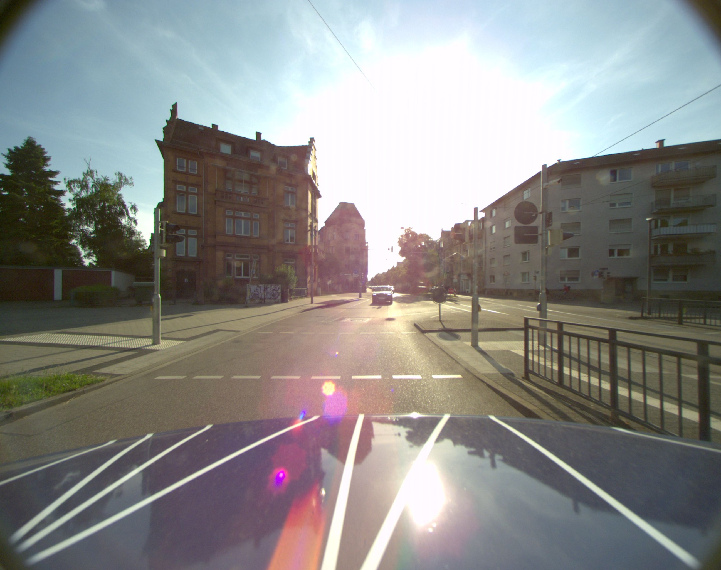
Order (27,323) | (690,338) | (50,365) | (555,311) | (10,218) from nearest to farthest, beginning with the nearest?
(50,365) < (690,338) < (27,323) < (555,311) < (10,218)

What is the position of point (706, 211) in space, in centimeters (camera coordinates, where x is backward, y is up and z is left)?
(-2642, 790, -3594)

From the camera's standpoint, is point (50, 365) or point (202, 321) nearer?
point (50, 365)

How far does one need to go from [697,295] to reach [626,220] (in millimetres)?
10225

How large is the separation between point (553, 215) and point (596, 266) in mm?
7653

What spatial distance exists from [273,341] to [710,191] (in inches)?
1761

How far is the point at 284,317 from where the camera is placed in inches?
530

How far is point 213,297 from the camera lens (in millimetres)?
17424

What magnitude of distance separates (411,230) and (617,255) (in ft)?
93.7

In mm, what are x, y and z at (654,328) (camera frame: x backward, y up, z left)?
(-10190, -1627, -11756)

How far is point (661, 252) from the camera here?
1223 inches

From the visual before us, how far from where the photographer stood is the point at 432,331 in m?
9.21

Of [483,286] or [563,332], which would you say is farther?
[483,286]

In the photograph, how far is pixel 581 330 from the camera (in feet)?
32.3

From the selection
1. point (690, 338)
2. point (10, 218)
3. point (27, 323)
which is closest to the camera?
point (690, 338)

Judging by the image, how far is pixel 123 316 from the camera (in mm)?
12475

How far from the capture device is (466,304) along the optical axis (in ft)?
73.4

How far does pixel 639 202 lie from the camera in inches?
1114

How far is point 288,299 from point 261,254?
597 cm

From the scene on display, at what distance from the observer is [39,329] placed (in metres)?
8.99

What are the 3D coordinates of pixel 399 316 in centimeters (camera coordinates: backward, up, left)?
(-1478, -165, -218)

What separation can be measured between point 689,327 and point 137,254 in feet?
177

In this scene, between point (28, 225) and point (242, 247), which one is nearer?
point (242, 247)
